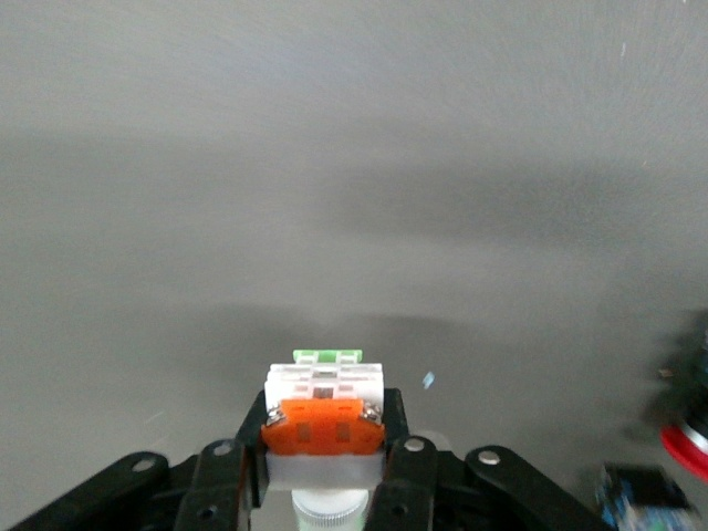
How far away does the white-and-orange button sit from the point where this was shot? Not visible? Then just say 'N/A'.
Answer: Around 123 mm.
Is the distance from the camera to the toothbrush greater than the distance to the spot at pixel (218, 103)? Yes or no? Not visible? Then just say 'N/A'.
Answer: N/A
